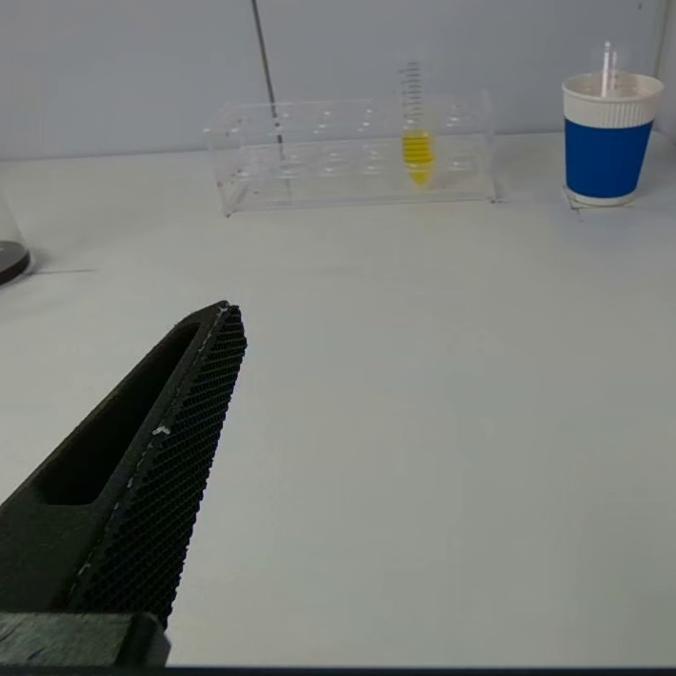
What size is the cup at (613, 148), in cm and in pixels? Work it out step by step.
True size ≈ 10.7 cm
Edges: (613, 73), (613, 205)
Apparent size = 205 − 73 = 132 px
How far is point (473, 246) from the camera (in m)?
0.469
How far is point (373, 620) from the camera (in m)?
0.234
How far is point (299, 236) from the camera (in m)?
0.496
